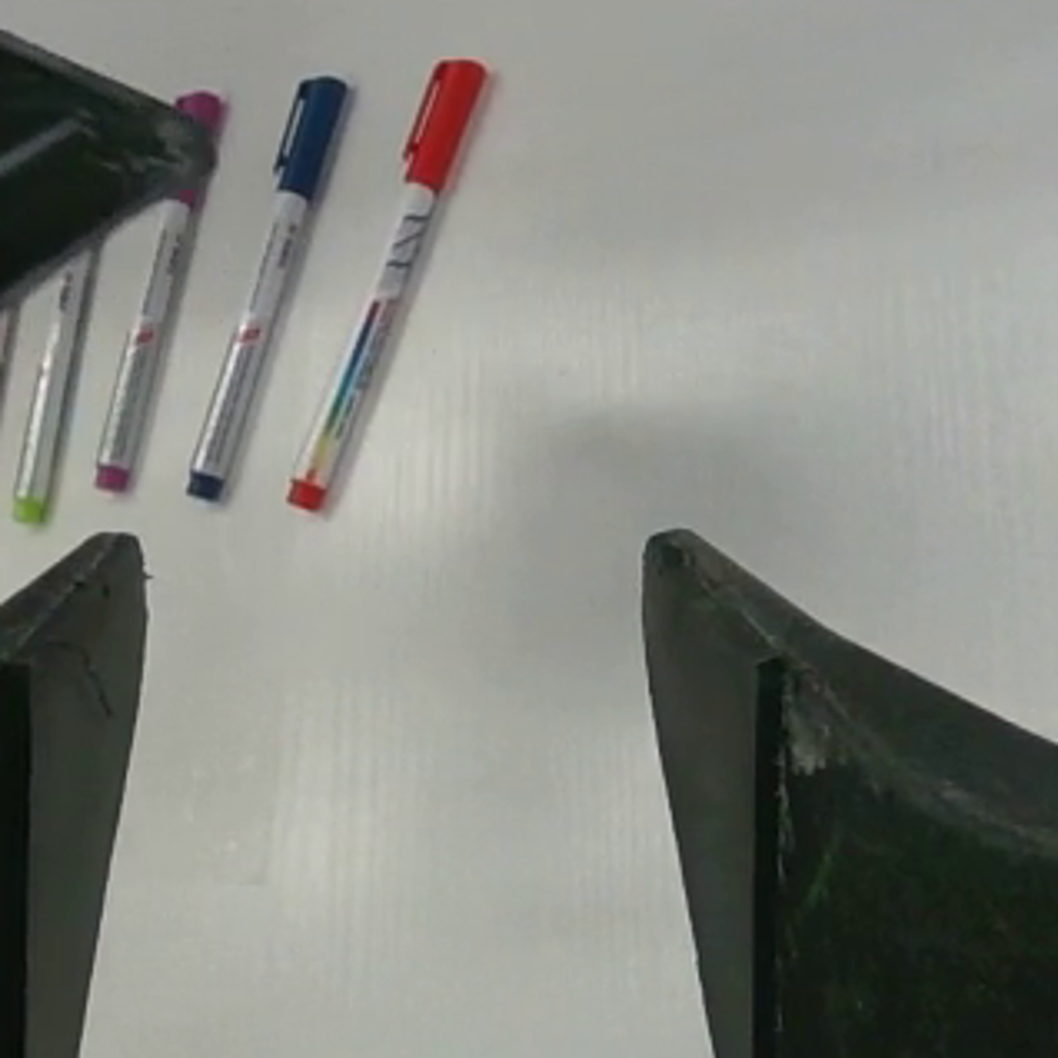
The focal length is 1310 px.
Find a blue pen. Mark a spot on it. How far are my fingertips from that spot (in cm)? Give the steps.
Where the fingertips would meet: at (391, 559), depth ≈ 15.0 cm
Blue pen: at (317, 111), depth ≈ 41.6 cm
Ahead = object depth − fingertip depth = 41.6 − 15.0 = 26.6 cm
Right of the fingertips ≈ -2.6 cm
Down from the fingertips ≈ -11.4 cm
Total distance = √(ahead² + right² + down²) = √(26.6² + (-2.6)² + (-11.4)²) = 29.1 cm
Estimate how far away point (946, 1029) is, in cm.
6.7
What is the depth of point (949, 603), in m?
0.279
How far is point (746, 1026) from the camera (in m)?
0.106
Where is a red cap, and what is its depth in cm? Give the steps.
Pixel: (457, 84)
Opposite edges: (417, 185), (465, 61)
Apparent size = √((465 − 417)² + (185 − 61)²) = 133 px
Physical size ≈ 4.0 cm
Distance from the camera = focal length × physical size ÷ apparent size = 1310 × 4.0 ÷ 133 = 39.4 cm
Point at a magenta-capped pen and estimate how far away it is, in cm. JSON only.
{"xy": [174, 237], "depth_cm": 43.9}
